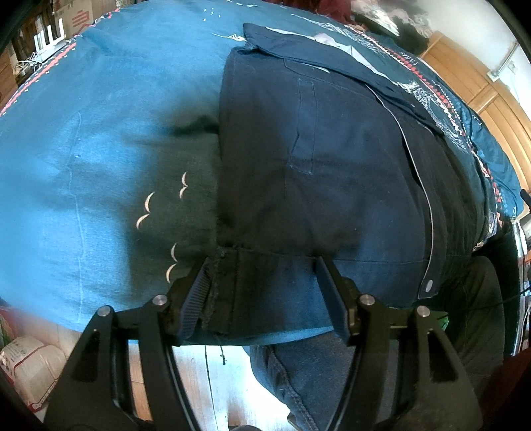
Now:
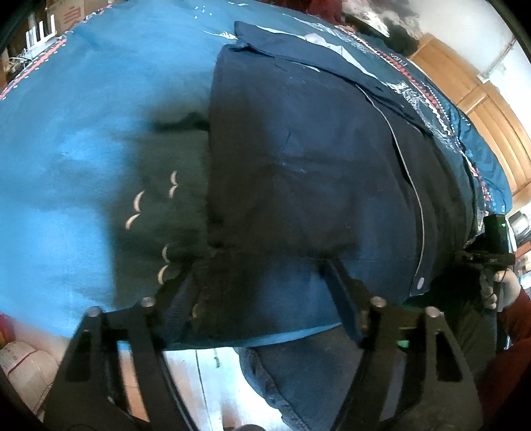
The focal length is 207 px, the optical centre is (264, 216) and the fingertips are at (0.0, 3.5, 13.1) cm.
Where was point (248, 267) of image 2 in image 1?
[258, 266]
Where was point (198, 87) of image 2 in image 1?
[209, 91]
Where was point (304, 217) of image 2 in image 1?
[313, 219]
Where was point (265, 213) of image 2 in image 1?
[275, 214]
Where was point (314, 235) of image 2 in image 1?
[322, 236]
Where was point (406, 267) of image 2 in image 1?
[414, 269]
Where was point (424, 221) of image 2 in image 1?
[434, 223]
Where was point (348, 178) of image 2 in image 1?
[357, 181]
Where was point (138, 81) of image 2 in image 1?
[150, 86]
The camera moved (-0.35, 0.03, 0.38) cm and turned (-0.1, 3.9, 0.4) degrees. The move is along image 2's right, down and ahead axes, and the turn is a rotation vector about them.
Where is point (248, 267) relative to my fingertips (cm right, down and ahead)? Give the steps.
In image 1: (258, 266)
Lens distortion: small
With the camera's turn undone = (258, 266) rotated by (0.1, -3.9, -0.4) degrees = (244, 266)
Disparity in x = 244 - 248 = -4 px, too small to triangulate
Depth ~ 10.5 cm
Right of the camera = (x - centre x) * depth / focal length = (248 - 264) * 10.5 / 207 = -0.8 cm
Down from the camera = (y - centre y) * depth / focal length = (267 - 216) * 10.5 / 207 = 2.6 cm
From the fingertips = (right, down, depth) - fingertips = (-0.8, 2.6, 10.5) - (0.0, 3.5, 13.1) = (-0.8, -0.9, -2.6) cm
If I closed now, would that point be between the fingertips? maybe
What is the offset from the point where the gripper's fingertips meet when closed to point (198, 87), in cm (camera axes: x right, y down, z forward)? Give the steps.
In image 1: (209, 91)
Lens distortion: too large to triangulate
Depth ~ 13.6 cm
Right of the camera ~ -5.3 cm
Down from the camera ~ -10.4 cm
From the fingertips = (right, down, depth) - fingertips = (-5.3, -10.4, 13.6) - (0.0, 3.5, 13.1) = (-5.3, -13.9, 0.5) cm
If I closed now, would that point be between the fingertips? no
